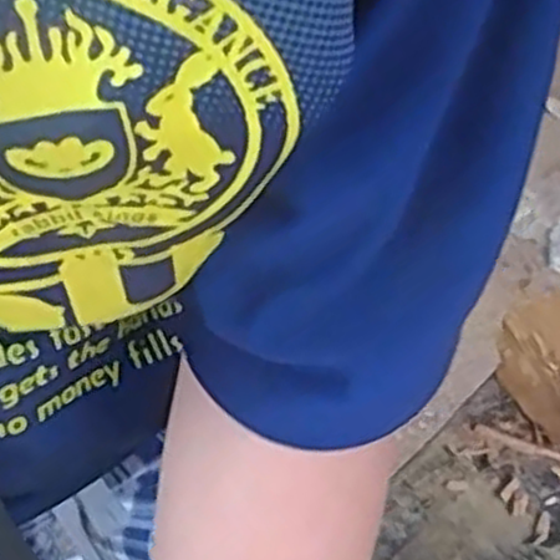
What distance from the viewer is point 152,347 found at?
1.260 feet

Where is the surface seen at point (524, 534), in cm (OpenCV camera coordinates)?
(16.0, 16.6, 56.3)

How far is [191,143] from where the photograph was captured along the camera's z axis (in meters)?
0.168

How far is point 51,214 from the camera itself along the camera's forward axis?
0.180 metres

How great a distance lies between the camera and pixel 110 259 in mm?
200

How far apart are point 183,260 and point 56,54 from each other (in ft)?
0.212

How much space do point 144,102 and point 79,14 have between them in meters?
0.017

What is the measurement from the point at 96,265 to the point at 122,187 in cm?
3.1

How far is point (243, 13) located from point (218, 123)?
0.075 feet

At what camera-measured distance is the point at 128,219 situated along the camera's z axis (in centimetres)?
18.5

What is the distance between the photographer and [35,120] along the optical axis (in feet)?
0.512

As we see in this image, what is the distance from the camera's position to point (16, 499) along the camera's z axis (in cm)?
36.4

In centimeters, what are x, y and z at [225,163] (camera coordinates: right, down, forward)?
(-1.0, -2.2, 17.5)

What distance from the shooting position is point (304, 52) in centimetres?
15.9

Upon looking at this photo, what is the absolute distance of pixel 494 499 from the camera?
23.01 inches

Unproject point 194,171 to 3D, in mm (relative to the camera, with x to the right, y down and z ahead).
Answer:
(-16, -21, 176)

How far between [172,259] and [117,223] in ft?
0.068

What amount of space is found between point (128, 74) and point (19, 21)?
18 mm
